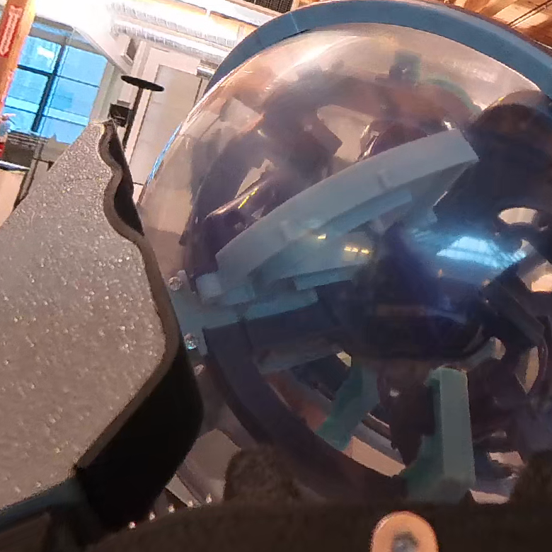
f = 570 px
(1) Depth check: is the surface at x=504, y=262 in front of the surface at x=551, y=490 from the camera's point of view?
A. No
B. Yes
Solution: A
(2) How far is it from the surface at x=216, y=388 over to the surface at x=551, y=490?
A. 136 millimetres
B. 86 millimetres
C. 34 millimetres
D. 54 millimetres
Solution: B
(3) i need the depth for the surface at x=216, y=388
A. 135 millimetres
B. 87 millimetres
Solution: A
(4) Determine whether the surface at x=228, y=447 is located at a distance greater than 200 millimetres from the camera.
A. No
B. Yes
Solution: A
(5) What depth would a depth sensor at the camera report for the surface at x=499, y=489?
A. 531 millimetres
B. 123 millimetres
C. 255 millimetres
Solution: B
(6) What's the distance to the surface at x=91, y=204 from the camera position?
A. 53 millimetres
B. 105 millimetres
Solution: B
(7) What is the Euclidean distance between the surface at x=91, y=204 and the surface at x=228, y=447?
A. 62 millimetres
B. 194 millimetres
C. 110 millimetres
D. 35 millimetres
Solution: A
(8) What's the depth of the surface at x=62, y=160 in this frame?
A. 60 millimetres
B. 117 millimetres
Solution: B
